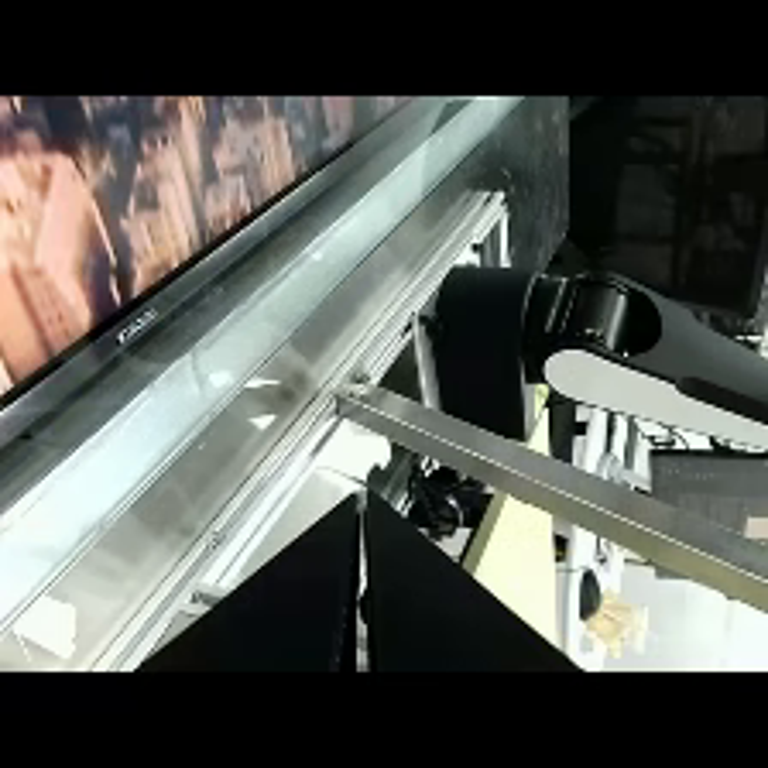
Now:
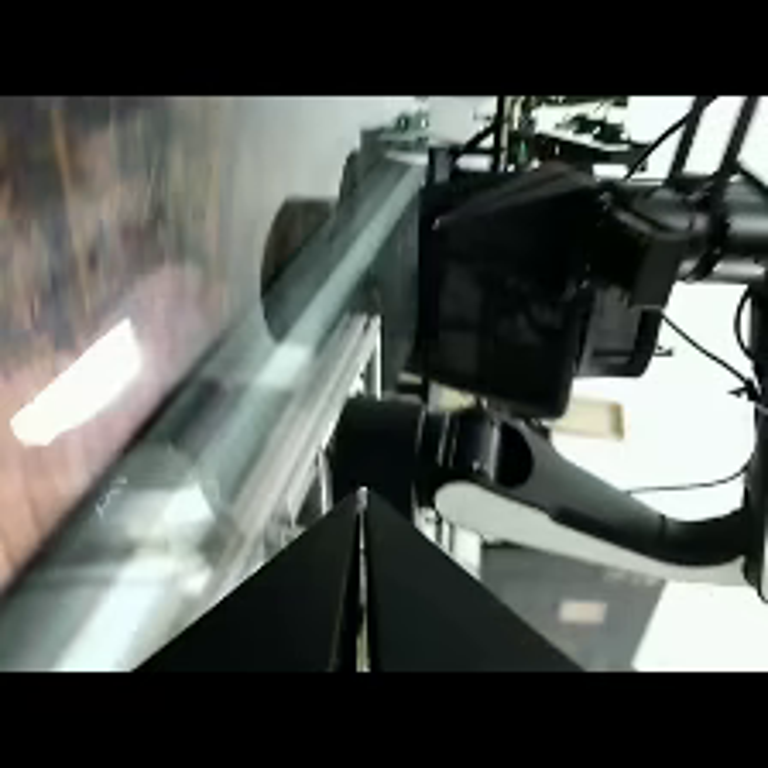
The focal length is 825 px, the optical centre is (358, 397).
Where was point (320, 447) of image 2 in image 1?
[414, 314]
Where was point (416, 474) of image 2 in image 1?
[522, 345]
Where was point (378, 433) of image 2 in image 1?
[482, 303]
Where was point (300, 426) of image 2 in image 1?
[392, 293]
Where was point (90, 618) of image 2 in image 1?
[103, 437]
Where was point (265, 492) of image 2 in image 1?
[343, 353]
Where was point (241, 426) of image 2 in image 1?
[305, 278]
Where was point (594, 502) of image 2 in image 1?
[736, 377]
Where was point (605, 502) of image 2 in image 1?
[749, 377]
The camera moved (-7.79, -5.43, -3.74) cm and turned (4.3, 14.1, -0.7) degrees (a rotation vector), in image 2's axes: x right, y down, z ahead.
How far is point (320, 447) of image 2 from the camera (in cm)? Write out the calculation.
In image 1: (414, 314)
Lens distortion: small
Corrected for the turn = (414, 314) rotated by (-4.3, -14.1, 0.7) degrees = (210, 375)
Shift in x = 210 − 320 = -110 px
Pixels from centre = 210 − 358 = -148 px
Depth = (focal length × move right − pixels from centre × move ahead) ÷ shift = (825 × (-7.79) − (-148) × (-3.74)) ÷ (-110) = (-6426.75 − 553.52) ÷ (-110) = -6980.27 ÷ (-110) = 63.5 cm
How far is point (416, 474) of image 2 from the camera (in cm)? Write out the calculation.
In image 1: (522, 345)
Lens distortion: small
Corrected for the turn = (522, 345) rotated by (-4.3, -14.1, 0.7) degrees = (317, 408)
Shift in x = 317 − 416 = -99 px
Pixels from centre = 317 − 358 = -41 px
Depth = (focal length × move right − pixels from centre × move ahead) ÷ shift = (825 × (-7.79) − (-41) × (-3.74)) ÷ (-99) = (-6426.75 − 153.34) ÷ (-99) = -6580.09 ÷ (-99) = 66.5 cm
